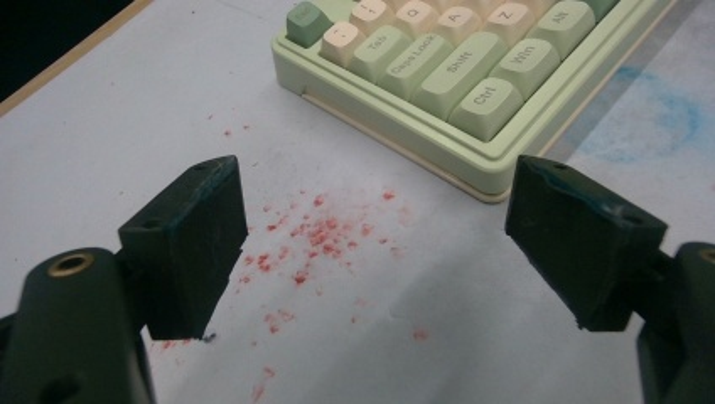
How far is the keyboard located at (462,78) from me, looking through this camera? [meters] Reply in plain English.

The z-distance from the camera to the keyboard located at (462,78) is 0.137 meters.

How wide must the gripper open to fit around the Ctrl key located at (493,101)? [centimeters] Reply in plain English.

Width-wise, the Ctrl key located at (493,101) comes in at 2.3 centimeters.

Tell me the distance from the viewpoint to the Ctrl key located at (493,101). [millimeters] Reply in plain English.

In this image, the depth of the Ctrl key located at (493,101) is roughly 129 millimeters.

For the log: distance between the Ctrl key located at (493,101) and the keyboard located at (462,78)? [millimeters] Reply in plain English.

In the real scene, the Ctrl key located at (493,101) and the keyboard located at (462,78) are separated by 16 millimeters, point to point.

